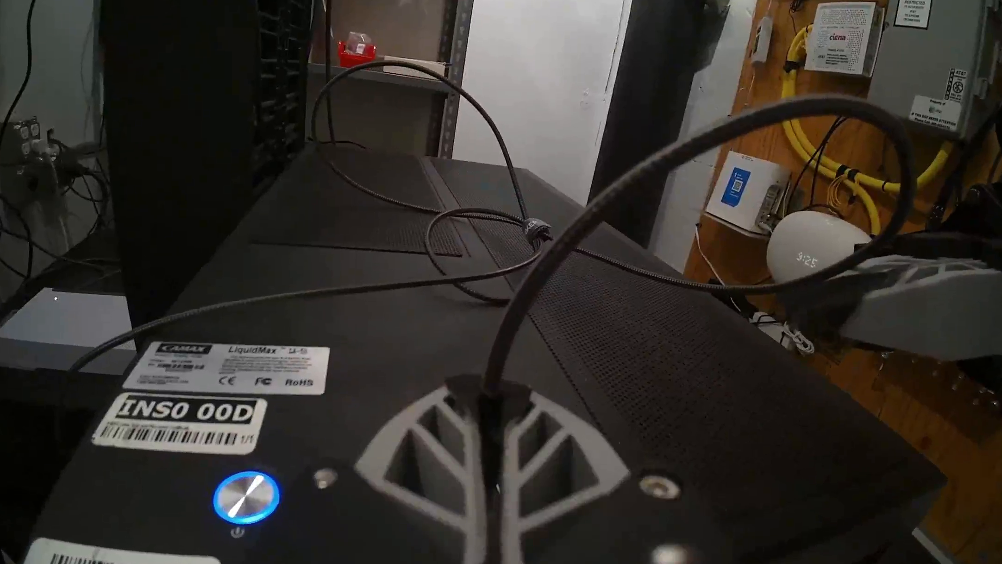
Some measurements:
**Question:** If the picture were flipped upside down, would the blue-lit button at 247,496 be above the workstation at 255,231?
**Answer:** yes

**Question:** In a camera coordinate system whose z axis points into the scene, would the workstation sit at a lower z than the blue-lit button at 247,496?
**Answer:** no

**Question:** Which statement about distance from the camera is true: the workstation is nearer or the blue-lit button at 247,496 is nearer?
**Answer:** the blue-lit button is nearer

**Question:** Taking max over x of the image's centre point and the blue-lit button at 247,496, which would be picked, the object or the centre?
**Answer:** the centre

